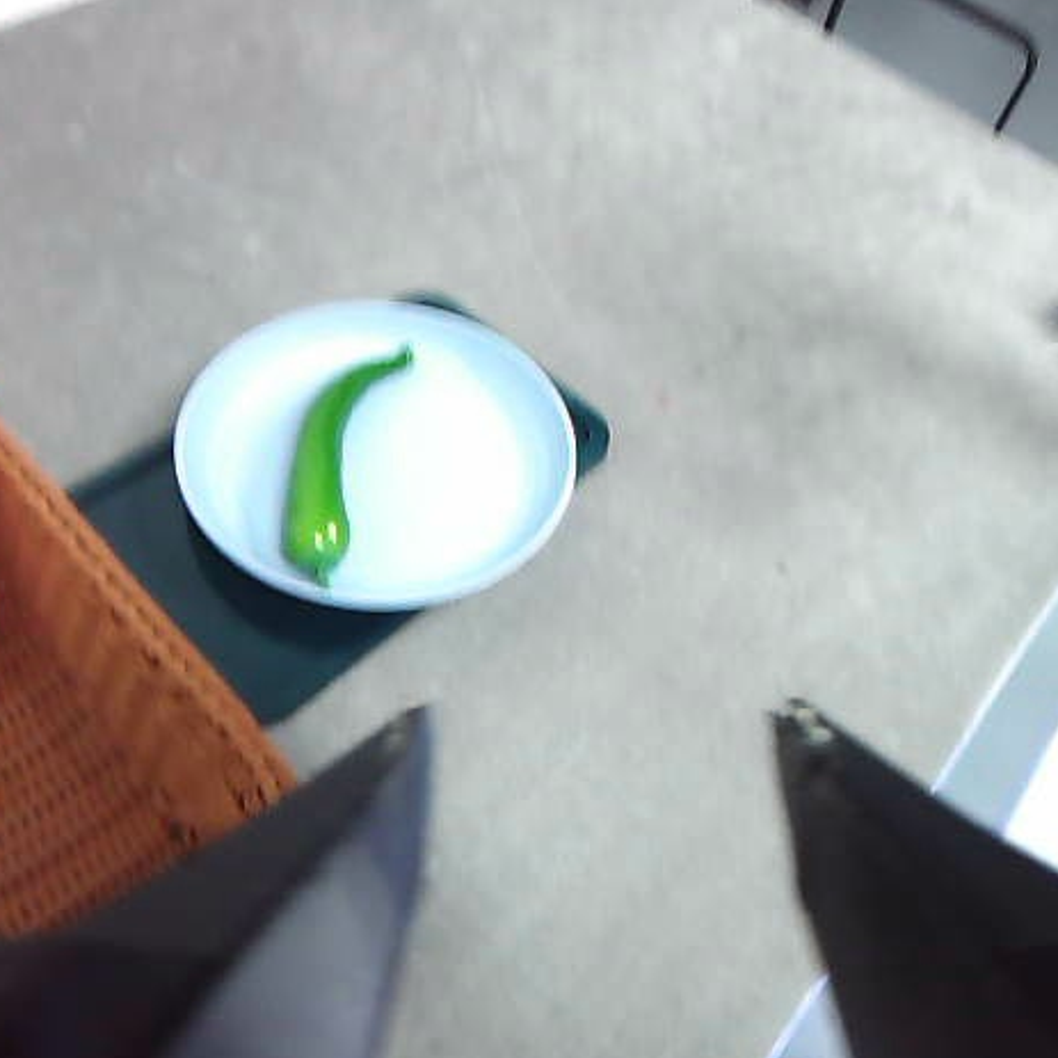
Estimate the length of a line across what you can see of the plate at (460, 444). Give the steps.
Actual size ≈ 20.2 cm
Edges: (174, 455), (574, 455)
Size in the image = 574 − 174 = 400 px
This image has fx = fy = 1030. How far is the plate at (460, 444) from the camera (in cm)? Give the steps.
Depth = focal length × actual size / size in the image = 1030 × 20.2 / 400 = 52.0 cm
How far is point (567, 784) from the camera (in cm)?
47.5
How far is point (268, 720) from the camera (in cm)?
46.3
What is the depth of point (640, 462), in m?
0.597
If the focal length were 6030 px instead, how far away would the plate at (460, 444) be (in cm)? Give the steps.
Depth = focal length × actual size / size in the image = 6030 × 20.2 / 400 = 304.5 cm
